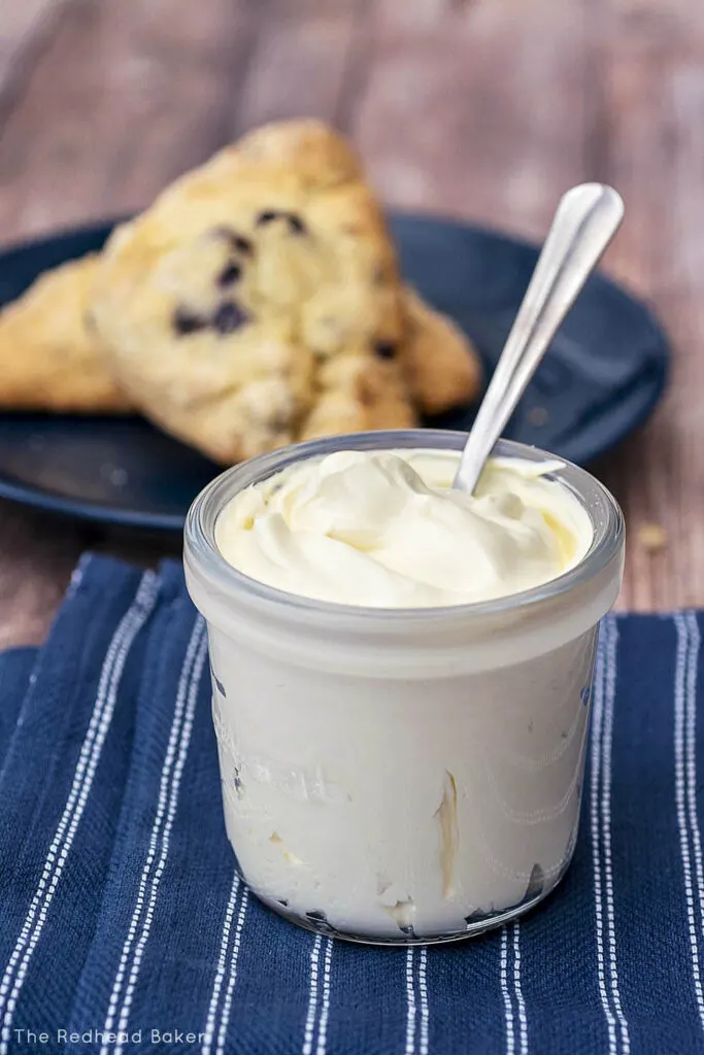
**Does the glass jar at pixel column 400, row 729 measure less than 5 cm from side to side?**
No.

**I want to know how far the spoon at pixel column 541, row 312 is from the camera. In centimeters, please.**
I'd estimate 41.0 cm.

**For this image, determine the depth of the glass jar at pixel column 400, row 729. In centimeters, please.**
34.9 cm.

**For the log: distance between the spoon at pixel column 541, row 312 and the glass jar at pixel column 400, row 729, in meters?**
That's roughly 0.102 m.

